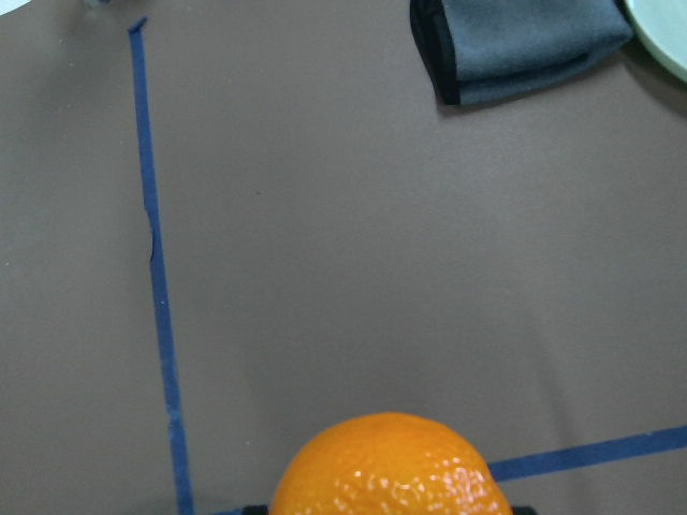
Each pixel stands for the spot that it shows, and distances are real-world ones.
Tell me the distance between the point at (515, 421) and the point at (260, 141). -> 22.4 centimeters.
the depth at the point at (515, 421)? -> 25.4 centimeters.
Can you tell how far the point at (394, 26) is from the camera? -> 32.5 centimeters.
